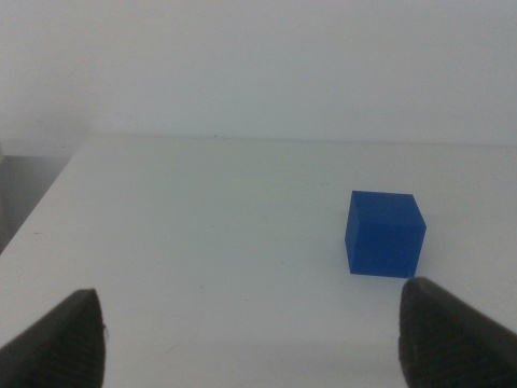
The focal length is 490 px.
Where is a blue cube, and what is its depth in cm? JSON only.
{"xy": [387, 226], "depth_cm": 36.4}
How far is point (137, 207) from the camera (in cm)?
48.1
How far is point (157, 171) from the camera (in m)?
0.548
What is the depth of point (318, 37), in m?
0.564
